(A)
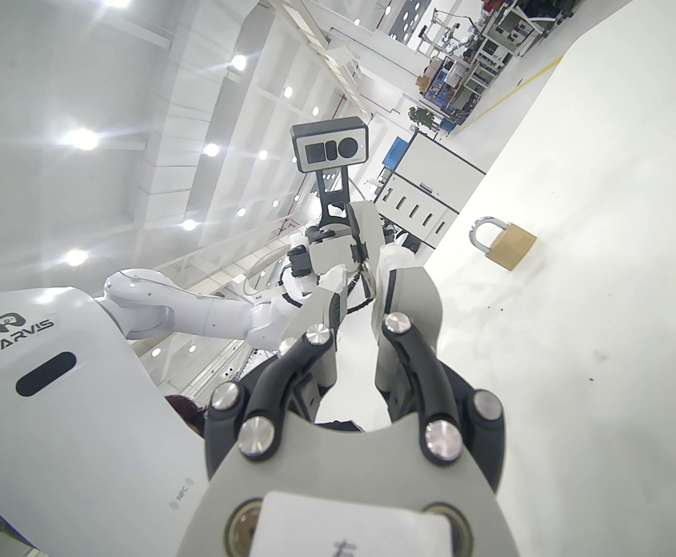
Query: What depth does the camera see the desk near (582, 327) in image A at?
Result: 15.4 cm
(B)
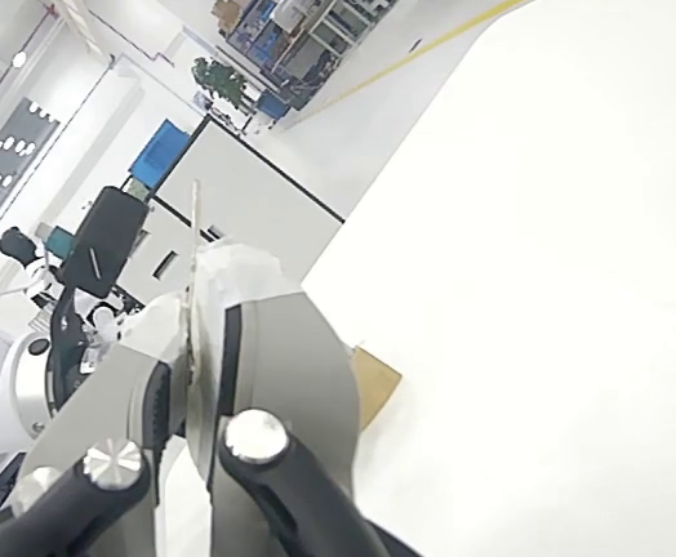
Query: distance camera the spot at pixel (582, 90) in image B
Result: 46.3 cm
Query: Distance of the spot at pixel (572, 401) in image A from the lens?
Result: 13.4 cm
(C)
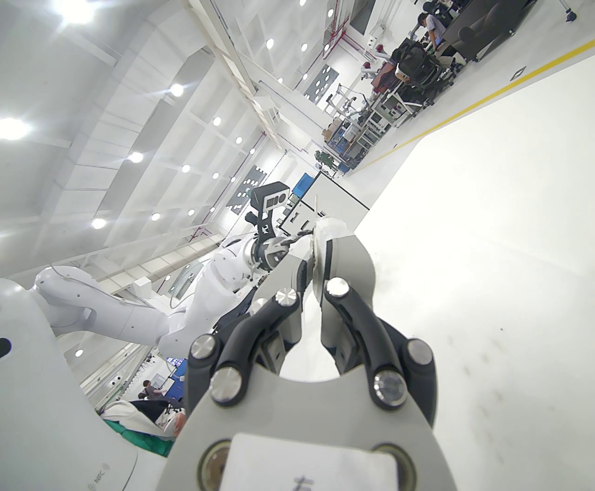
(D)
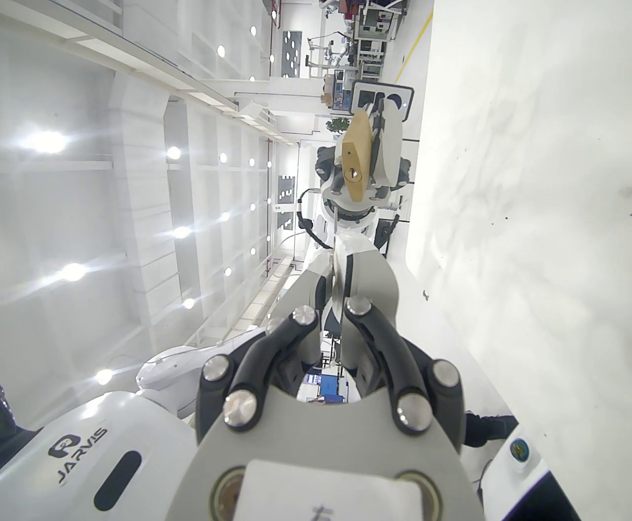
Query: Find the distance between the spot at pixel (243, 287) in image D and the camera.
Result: 644.0 cm
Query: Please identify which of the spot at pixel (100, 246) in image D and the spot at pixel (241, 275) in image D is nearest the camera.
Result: the spot at pixel (100, 246) in image D
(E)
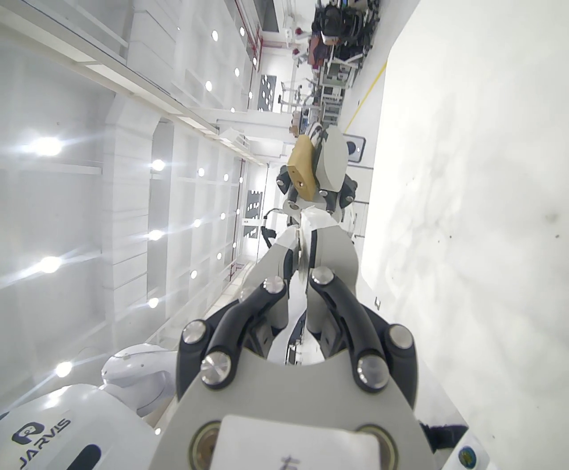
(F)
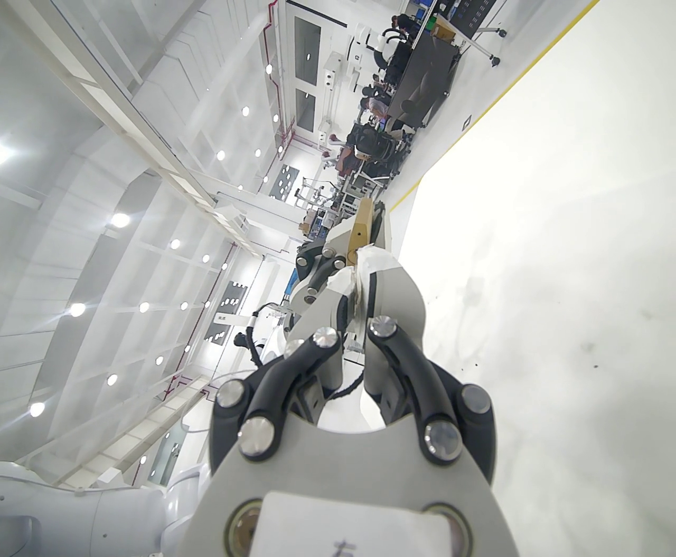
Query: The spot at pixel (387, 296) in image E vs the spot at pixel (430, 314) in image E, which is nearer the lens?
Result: the spot at pixel (430, 314) in image E
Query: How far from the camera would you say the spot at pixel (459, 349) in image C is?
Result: 19.2 cm
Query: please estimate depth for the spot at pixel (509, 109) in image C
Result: 33.8 cm
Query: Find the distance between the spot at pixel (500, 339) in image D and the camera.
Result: 24.3 cm
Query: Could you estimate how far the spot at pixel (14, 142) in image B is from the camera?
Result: 631.9 cm
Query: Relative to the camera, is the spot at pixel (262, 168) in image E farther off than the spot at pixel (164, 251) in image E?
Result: yes
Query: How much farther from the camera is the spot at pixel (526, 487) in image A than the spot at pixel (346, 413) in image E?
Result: 8.0 cm
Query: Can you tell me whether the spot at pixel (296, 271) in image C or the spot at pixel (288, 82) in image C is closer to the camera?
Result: the spot at pixel (296, 271) in image C
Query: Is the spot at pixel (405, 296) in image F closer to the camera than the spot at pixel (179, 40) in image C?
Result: yes
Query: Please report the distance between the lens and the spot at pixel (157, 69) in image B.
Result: 652.4 cm
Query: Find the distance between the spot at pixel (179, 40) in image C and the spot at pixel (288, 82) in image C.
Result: 315.4 cm
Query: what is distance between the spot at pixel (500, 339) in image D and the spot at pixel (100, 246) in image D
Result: 451.8 cm
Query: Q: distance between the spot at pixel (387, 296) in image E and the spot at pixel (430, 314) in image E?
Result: 13.1 cm
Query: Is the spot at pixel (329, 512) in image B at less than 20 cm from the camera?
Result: yes
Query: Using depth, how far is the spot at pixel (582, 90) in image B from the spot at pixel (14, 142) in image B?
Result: 705.3 cm
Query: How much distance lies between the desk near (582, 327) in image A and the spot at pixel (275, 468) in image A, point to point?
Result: 19.7 cm
